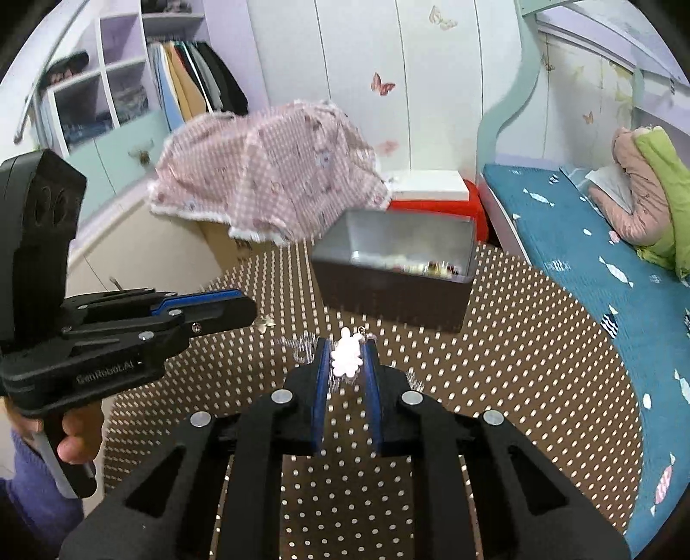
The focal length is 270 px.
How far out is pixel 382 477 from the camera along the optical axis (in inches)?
5.88

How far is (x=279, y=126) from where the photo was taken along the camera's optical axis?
75.4 centimetres

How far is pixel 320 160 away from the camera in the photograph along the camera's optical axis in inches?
39.97

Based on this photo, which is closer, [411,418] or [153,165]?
[411,418]

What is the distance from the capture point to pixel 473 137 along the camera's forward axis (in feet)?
3.766

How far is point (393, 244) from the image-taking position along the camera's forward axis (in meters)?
0.304

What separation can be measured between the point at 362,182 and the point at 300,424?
1.198m

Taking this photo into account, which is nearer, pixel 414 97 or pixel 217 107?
pixel 217 107

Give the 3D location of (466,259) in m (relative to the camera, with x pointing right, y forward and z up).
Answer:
(0.134, 0.271, 0.024)

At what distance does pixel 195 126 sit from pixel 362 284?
3.633 feet

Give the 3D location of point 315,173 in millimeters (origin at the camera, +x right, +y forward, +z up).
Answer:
(-119, 1013, 433)

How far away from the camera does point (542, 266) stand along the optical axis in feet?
2.081

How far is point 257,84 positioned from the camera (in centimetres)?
108.1

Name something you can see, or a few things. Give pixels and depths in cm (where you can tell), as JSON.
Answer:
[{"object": "blue cover", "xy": [582, 241]}, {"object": "pale pink flower-shaped charm", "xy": [345, 360]}, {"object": "table", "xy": [518, 366], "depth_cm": 18.9}]

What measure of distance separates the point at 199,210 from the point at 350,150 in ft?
2.333

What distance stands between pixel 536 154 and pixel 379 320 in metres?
1.521

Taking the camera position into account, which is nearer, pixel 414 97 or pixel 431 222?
pixel 431 222

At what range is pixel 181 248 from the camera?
91.6 cm
